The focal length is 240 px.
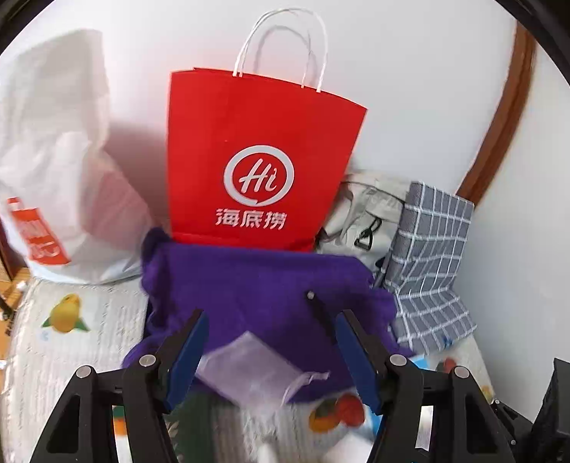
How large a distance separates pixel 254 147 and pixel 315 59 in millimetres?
199

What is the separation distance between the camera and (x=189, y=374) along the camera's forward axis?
73 millimetres

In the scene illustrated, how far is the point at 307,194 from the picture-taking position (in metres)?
0.313

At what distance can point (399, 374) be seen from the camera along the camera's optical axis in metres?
0.062

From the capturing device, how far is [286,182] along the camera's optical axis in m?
0.293

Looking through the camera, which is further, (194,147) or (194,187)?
(194,187)

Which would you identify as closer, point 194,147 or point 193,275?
point 194,147

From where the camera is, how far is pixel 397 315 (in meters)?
0.339

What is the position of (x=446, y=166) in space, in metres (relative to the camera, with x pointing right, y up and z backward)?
(0.418, 0.177, -0.491)

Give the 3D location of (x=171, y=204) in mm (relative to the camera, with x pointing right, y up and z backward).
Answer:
(-148, 38, -285)

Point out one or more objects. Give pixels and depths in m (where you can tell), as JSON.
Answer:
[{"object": "folded purple towel", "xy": [261, 289], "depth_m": 0.342}, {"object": "red paper bag", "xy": [257, 159], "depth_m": 0.265}, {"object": "black clip", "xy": [316, 305], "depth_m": 0.347}, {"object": "white plastic bag", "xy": [54, 170]}, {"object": "small sheer pouch", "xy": [249, 365], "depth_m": 0.230}]

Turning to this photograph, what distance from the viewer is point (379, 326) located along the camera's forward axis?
0.315m

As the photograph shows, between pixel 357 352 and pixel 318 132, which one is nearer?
pixel 357 352

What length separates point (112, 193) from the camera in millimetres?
214

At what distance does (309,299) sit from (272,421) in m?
0.191

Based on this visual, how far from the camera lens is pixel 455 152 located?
1.530 feet

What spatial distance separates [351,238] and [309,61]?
307mm

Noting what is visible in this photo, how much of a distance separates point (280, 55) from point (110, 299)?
1.412 feet
